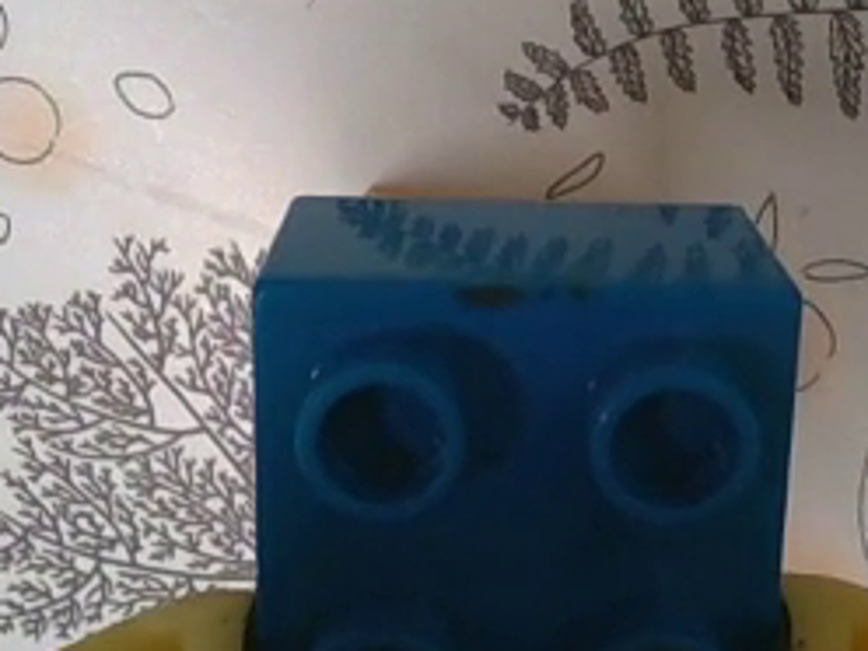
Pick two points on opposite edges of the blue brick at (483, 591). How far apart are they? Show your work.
Actual size ≈ 3.2 cm
Opposite edges: (262, 585), (779, 601)
Size in pixels = sqrt((779 - 262)^2 + (601 - 585)^2) = 517 px
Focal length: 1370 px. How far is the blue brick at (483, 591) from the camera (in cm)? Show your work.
Distance from the camera = focal length * actual size / size in pixels = 1370 * 3.2 / 517 = 8.5 cm
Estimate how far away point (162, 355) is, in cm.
14.5
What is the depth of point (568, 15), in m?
0.134
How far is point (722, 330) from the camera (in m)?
0.081
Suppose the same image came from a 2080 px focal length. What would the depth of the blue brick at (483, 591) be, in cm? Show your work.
Distance from the camera = focal length * actual size / size in pixels = 2080 * 3.2 / 517 = 12.9 cm
